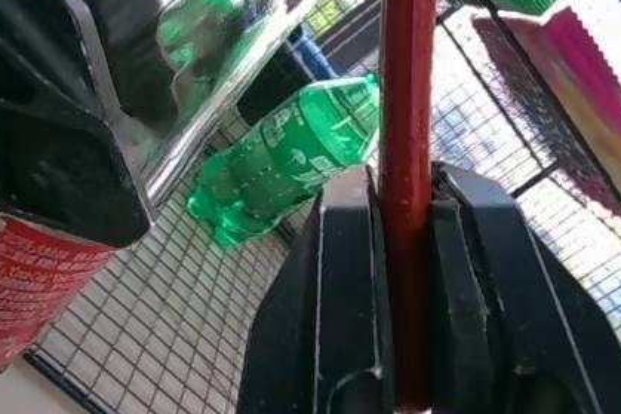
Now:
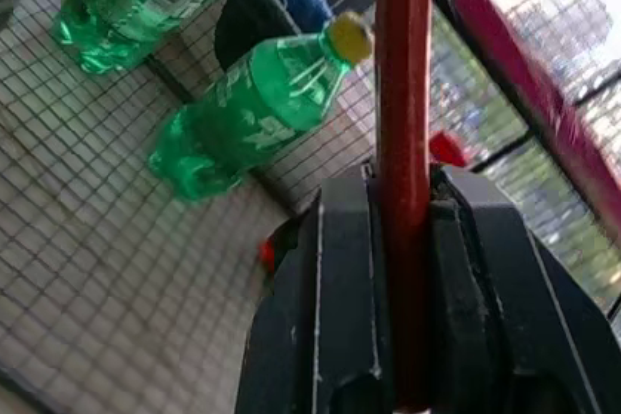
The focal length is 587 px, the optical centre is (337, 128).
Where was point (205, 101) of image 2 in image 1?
[251, 142]
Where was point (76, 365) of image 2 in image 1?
[163, 406]
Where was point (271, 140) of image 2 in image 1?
[320, 178]
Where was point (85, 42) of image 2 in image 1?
hidden
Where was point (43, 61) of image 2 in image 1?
hidden
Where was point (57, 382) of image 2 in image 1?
out of view
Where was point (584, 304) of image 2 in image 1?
on the gripper
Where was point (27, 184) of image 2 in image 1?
hidden
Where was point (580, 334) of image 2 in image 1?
on the gripper
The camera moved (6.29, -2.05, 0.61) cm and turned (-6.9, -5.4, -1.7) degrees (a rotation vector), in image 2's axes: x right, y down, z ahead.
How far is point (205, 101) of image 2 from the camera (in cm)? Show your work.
In image 1: (251, 142)
Lens distortion: small
Corrected for the turn = (251, 142) rotated by (6.9, 5.4, 1.7) degrees = (307, 70)
Disparity in x = 307 - 205 = 102 px
Pixels from centre = 307 - 337 = -30 px
Depth = (focal length × move right - pixels from centre × move ahead) / disparity = (587 × 6.29 - (-30) × 0.61) / 102 = (3692.23 - (-18.3)) / 102 = 3710.53 / 102 = 36.4 cm
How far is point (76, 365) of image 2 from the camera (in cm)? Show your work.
In image 1: (163, 406)
Lens distortion: small
Corrected for the turn = (163, 406) rotated by (6.9, 5.4, 1.7) degrees = (222, 315)
Disparity in x = 222 - 76 = 146 px
Pixels from centre = 222 - 337 = -115 px
Depth = (focal length × move right - pixels from centre × move ahead) / disparity = (587 × 6.29 - (-115) × 0.61) / 146 = (3692.23 - (-70.15)) / 146 = 3762.38 / 146 = 25.8 cm
